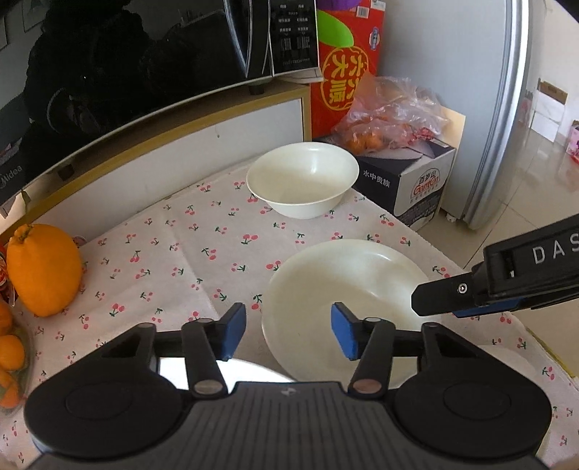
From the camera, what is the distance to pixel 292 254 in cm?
25.1

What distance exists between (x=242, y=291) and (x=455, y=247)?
650 millimetres

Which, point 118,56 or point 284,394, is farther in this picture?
point 118,56

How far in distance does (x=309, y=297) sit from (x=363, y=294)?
44 millimetres

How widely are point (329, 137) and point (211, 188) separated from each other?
1.195 ft

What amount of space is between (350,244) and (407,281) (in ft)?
0.167

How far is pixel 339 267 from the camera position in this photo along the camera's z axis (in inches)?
7.92

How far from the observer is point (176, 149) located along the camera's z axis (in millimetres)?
317

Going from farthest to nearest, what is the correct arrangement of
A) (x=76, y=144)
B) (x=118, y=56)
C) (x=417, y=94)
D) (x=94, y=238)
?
(x=417, y=94) > (x=94, y=238) > (x=76, y=144) > (x=118, y=56)

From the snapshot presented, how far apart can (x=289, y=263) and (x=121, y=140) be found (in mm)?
288

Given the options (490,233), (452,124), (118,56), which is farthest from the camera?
(490,233)

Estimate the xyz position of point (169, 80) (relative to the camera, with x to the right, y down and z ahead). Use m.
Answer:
(-0.125, -0.175, 0.226)

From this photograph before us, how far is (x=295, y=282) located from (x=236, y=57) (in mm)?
259

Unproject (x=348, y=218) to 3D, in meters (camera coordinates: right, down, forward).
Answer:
(0.063, -0.028, 0.275)

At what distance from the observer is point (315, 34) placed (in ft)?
0.900

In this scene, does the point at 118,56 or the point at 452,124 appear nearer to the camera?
the point at 118,56

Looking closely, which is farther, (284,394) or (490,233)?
(490,233)

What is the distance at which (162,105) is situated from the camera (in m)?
0.238

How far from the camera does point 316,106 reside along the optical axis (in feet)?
1.742

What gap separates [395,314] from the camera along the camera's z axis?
18.9 cm

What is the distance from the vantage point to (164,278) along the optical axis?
0.786 feet

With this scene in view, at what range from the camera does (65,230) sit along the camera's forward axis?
268 mm

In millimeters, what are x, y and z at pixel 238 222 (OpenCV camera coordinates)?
(-53, -25, 288)
